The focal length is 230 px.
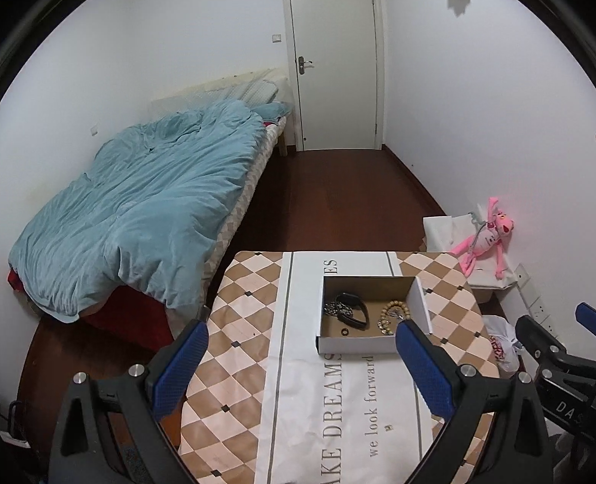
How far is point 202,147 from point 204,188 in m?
0.496

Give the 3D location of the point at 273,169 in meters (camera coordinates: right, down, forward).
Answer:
(-0.224, -0.664, 2.066)

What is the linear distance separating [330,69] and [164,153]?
1.716 metres

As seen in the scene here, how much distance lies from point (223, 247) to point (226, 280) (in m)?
0.171

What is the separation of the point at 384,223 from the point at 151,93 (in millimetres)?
2656

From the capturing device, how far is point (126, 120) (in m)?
1.762

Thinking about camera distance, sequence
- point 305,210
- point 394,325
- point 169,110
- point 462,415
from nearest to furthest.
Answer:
point 462,415 → point 394,325 → point 305,210 → point 169,110

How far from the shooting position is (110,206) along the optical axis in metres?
0.681

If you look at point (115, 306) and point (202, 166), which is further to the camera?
point (202, 166)

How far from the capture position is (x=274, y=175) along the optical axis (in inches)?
77.67

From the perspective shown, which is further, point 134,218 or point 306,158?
point 306,158

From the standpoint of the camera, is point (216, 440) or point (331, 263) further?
point (331, 263)

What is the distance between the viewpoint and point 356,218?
1.413 meters

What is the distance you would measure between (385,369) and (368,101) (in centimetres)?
241.8

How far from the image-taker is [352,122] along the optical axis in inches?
85.61

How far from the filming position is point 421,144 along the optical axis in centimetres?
145.0

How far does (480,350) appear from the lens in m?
0.312

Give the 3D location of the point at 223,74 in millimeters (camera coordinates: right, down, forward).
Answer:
(-728, -1651, 1781)

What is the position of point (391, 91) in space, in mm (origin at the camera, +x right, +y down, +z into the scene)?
(882, -1449, 1772)

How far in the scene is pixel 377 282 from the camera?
0.406 m

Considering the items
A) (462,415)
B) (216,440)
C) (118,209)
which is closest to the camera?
(462,415)

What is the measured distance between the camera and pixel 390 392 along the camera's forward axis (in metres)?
0.296

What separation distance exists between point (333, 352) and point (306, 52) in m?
2.404
